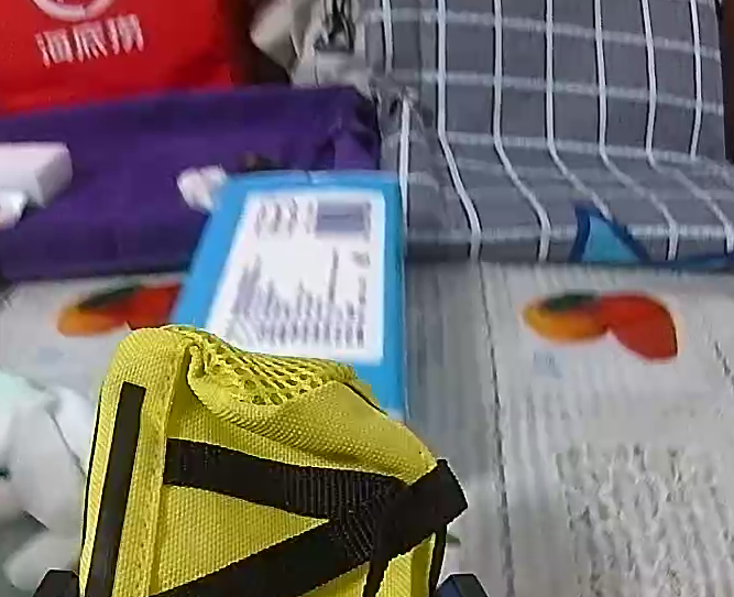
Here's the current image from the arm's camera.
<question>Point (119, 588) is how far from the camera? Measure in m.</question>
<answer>Somewhere near 0.094 metres.</answer>
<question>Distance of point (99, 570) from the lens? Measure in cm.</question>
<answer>Around 9.5 centimetres.</answer>
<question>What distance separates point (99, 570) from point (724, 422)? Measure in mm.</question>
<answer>Roughly 276 millimetres.</answer>
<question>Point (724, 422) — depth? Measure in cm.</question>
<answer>It's about 27.7 centimetres away.</answer>
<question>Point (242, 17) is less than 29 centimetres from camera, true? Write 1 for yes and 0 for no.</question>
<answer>0</answer>
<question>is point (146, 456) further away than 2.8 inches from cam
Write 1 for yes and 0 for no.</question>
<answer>1</answer>
